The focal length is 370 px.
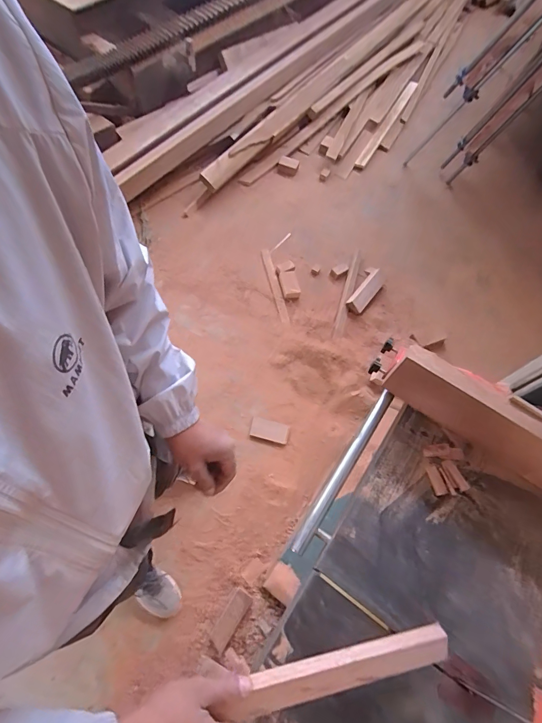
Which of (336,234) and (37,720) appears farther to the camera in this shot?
(336,234)

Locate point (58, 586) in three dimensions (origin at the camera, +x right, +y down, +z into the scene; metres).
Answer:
(-0.173, 0.183, 0.305)

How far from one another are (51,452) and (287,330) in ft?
4.639

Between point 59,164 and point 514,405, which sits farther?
point 514,405

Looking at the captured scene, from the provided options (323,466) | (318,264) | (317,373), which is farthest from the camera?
(318,264)

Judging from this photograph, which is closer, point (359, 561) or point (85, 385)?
point (85, 385)

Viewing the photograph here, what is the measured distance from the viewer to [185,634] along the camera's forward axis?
1162 mm

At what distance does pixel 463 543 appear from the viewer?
22.52 inches

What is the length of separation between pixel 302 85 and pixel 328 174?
0.474 metres

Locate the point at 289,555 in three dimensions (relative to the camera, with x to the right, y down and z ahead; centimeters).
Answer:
(6.4, 65.4, 126.2)

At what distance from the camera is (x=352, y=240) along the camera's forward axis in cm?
179.8

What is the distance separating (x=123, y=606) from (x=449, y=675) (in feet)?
3.475

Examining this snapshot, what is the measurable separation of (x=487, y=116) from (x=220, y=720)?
233.0 cm

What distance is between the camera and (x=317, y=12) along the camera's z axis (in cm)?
197.2

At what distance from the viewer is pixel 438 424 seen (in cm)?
65.7

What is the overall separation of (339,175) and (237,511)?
165.9cm

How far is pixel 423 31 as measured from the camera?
6.431 feet

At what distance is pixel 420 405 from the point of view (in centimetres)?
65.1

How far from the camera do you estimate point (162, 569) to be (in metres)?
1.241

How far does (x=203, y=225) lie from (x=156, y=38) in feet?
2.403

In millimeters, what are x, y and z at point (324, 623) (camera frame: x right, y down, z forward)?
(73, 355, 509)

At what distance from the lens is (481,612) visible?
0.534 meters

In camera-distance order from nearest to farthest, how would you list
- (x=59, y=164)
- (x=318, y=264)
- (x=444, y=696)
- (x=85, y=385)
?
(x=59, y=164)
(x=85, y=385)
(x=444, y=696)
(x=318, y=264)
